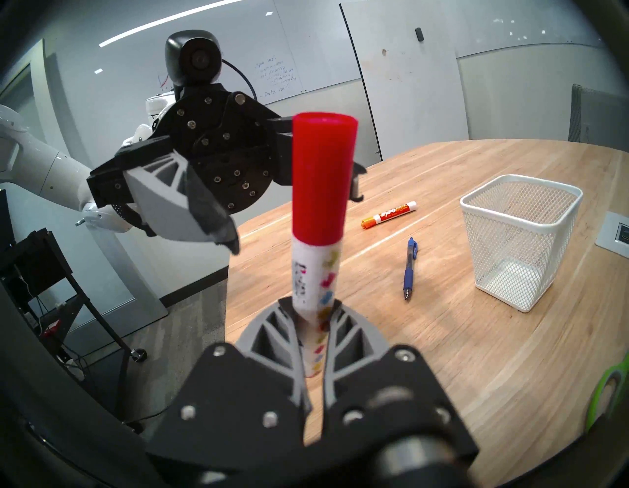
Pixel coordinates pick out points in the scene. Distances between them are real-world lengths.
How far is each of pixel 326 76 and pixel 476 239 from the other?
217.4 cm

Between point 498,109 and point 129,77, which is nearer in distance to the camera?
point 129,77

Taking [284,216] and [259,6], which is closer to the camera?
[284,216]

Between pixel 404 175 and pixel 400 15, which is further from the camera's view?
pixel 400 15

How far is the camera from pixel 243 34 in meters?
1.581

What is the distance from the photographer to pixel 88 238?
5.022 ft

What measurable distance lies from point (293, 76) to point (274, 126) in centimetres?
208.3

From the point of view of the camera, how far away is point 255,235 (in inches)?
25.95

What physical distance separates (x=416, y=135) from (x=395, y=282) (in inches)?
88.24

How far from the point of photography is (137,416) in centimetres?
104.3

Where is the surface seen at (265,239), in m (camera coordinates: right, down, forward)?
(-0.118, 0.005, 0.610)

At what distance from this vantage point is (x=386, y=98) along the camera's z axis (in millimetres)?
1906

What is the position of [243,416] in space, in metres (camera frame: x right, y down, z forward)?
(-0.016, 0.043, 0.052)

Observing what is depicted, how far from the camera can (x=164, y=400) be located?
111.5cm

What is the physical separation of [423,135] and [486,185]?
2.302 meters

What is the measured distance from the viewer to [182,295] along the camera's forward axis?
2.035m

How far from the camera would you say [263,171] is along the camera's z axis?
164 mm

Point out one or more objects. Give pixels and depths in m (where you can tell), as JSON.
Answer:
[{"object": "red-capped marker", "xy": [322, 191], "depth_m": 0.069}, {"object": "mesh pen holder", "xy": [520, 238]}, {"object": "blue pen", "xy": [409, 269], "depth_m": 0.316}, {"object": "orange-capped marker", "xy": [388, 214], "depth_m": 0.473}]
